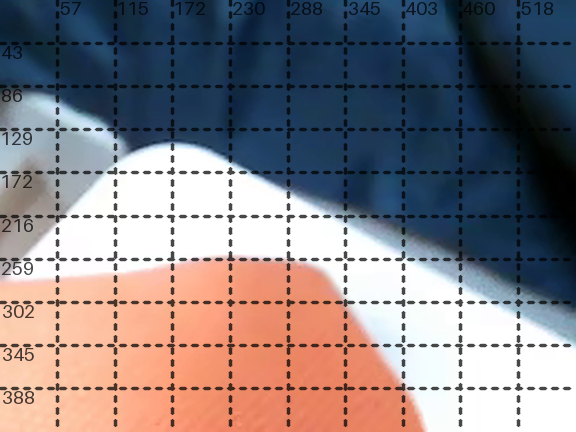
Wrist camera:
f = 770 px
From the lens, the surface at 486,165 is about 0.446 m away.
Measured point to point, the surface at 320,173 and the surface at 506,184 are 0.110 m apart.
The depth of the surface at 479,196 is 0.451 m.
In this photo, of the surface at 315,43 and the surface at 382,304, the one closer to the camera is the surface at 382,304.
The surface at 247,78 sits 0.501 m from the camera.
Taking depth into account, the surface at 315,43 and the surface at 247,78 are 0.053 m apart.
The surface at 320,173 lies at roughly 0.495 m from the camera.
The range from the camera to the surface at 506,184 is 0.443 m.
